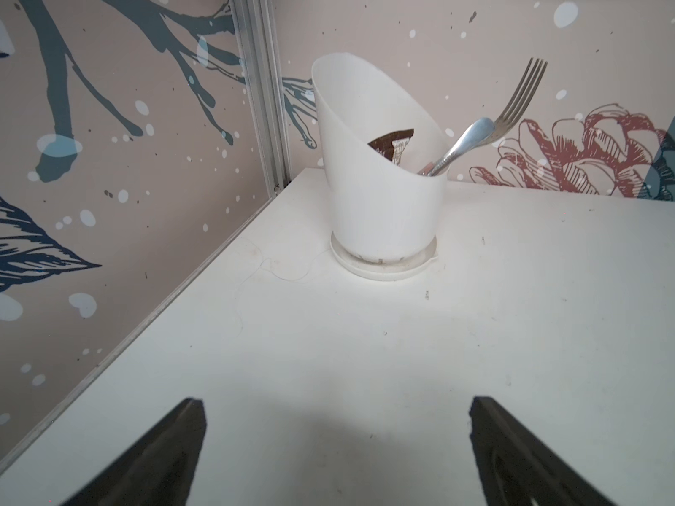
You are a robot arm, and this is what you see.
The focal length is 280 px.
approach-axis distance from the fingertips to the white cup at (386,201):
16.0 centimetres
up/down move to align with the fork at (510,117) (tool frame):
7.3 centimetres up
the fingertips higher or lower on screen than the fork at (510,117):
lower
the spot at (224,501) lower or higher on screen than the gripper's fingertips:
lower
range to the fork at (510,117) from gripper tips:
24.9 centimetres
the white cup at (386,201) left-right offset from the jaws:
3.9 centimetres to the right
